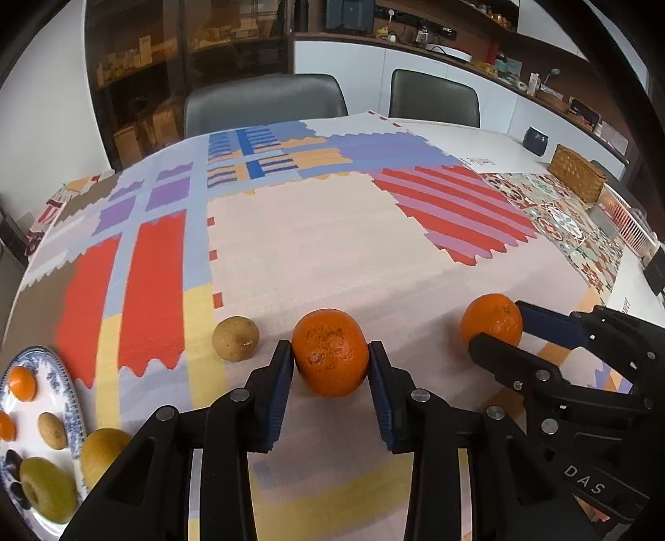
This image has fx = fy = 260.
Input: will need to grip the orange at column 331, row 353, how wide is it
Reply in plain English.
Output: The orange at column 331, row 353 has a width of 0.031 m.
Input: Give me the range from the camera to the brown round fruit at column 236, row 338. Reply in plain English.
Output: In camera coordinates, the brown round fruit at column 236, row 338 has a depth of 0.127 m.
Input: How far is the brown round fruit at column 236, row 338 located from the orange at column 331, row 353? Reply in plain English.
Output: The Euclidean distance from the brown round fruit at column 236, row 338 to the orange at column 331, row 353 measures 0.057 m.
